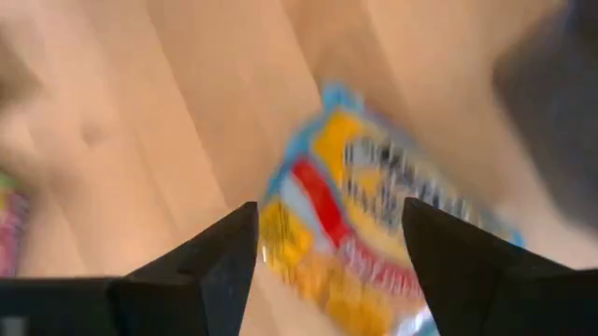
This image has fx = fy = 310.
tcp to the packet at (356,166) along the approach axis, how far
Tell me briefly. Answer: Something like 5.9 centimeters.
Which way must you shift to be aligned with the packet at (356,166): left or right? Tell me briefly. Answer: Easy: right.
